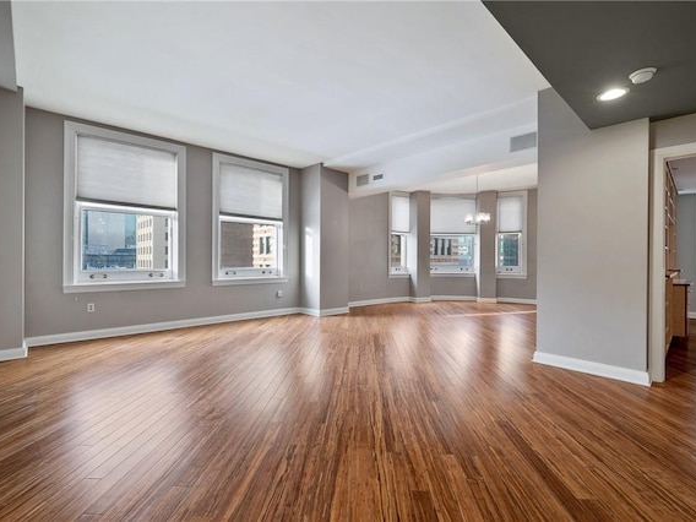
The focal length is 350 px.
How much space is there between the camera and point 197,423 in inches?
91.7

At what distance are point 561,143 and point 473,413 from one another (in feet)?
9.39

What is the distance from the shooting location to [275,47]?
9.81 ft

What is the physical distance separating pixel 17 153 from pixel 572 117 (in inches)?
231

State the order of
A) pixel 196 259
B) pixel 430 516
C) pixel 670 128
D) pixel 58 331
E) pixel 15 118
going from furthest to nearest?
pixel 196 259 → pixel 58 331 → pixel 15 118 → pixel 670 128 → pixel 430 516

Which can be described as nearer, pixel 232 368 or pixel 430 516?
pixel 430 516

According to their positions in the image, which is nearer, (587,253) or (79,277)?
(587,253)

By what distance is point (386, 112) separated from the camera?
430 centimetres

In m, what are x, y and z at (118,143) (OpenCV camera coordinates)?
(-3.29, -1.67, 4.94)

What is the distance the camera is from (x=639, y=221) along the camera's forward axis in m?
3.17

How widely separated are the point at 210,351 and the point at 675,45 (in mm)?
4839

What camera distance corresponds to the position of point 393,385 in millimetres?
3064

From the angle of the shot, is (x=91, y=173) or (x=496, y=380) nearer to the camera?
(x=496, y=380)

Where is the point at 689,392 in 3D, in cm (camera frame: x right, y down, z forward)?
(288, 111, 293)

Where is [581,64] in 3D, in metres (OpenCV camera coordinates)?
(1.53, -1.29, 2.28)

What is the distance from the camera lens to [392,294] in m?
9.13

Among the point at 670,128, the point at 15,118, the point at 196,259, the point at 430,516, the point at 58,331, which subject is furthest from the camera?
the point at 196,259

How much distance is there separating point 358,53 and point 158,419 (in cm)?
333

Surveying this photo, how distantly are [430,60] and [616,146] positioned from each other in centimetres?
194

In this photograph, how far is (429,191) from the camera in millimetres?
9376

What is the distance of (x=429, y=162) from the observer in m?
5.66

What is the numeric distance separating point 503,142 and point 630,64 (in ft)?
7.98

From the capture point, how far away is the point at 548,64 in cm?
229
